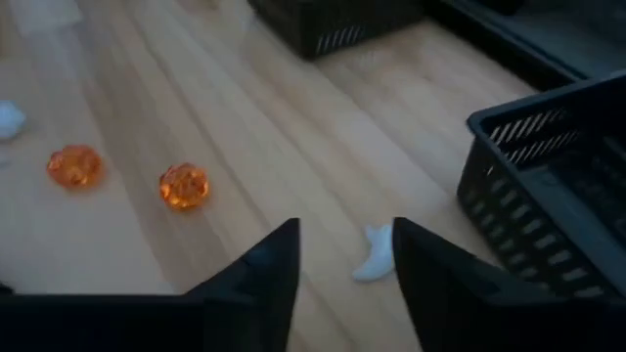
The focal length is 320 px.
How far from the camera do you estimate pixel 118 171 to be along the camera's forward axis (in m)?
0.17

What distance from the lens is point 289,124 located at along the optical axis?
0.20 metres

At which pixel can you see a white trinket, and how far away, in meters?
(375, 256), 0.155 meters

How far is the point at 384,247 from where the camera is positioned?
158mm

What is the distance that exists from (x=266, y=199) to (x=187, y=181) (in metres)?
0.04

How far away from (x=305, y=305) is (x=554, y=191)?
0.16 m

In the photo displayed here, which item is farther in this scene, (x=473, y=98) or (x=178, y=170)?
(x=473, y=98)

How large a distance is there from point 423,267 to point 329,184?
99 millimetres

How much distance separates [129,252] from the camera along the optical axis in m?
0.15

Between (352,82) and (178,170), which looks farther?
(352,82)

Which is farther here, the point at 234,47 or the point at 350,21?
the point at 234,47

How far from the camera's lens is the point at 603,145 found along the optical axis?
20.8cm

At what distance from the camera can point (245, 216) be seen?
0.16 m

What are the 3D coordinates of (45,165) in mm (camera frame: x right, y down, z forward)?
(-144, -6, 168)

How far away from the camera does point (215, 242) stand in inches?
5.99

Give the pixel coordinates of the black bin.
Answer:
(548,195)

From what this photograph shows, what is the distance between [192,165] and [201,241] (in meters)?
0.04

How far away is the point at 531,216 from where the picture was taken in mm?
126

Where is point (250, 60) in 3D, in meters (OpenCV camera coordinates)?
(-0.048, -0.086, 0.232)
